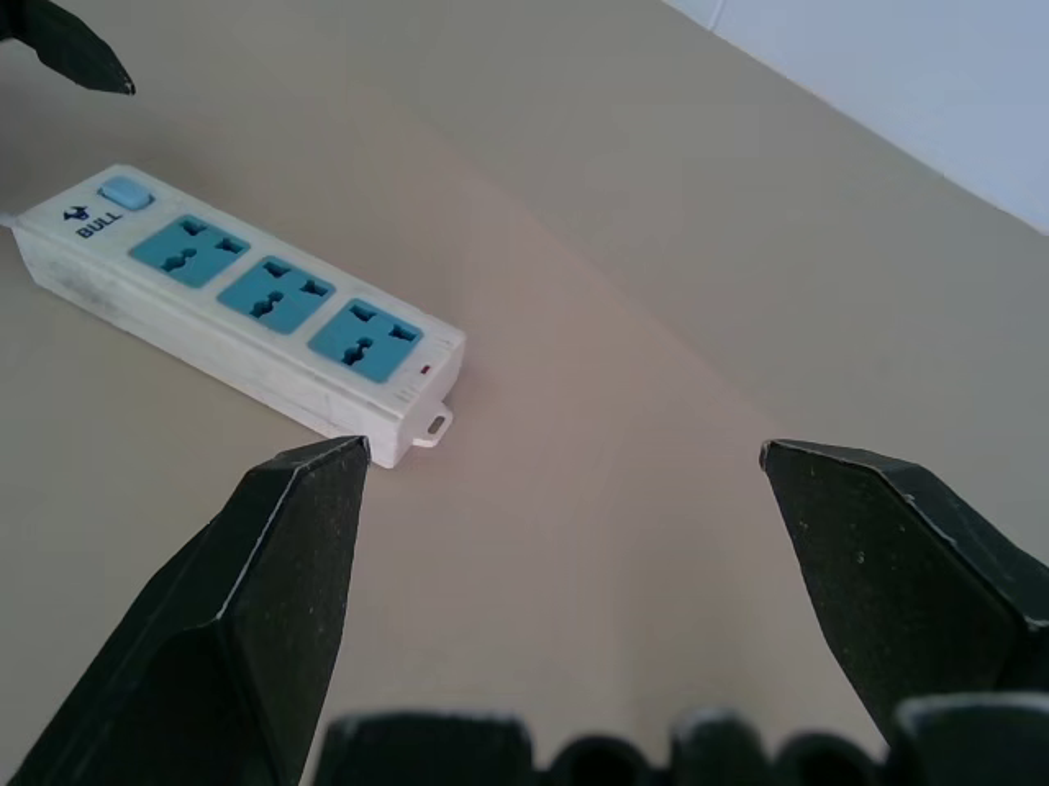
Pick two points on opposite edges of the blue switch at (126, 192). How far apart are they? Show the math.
True span ≈ 2.1 cm
Opposite edges: (105, 182), (149, 203)
Span in pixels = √((149 − 105)² + (203 − 182)²) = 49 px
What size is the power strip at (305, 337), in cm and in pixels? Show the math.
True span ≈ 18.6 cm
Opposite edges: (44, 202), (451, 414)
Span in pixels = √((451 − 44)² + (414 − 202)²) = 459 px
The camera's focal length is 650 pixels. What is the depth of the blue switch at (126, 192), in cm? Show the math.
Distance = focal length × true span ÷ span in pixels = 650 × 2.1 ÷ 49 = 27.9 cm
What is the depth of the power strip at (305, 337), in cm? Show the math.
Distance = focal length × true span ÷ span in pixels = 650 × 18.6 ÷ 459 = 26.3 cm
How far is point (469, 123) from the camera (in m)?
0.443
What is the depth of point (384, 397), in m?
0.248
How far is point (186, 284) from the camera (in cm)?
25.5
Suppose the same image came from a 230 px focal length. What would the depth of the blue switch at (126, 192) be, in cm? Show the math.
Distance = focal length × true span ÷ span in pixels = 230 × 2.1 ÷ 49 = 9.9 cm
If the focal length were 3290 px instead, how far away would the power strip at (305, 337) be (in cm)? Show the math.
Distance = focal length × true span ÷ span in pixels = 3290 × 18.6 ÷ 459 = 133.3 cm
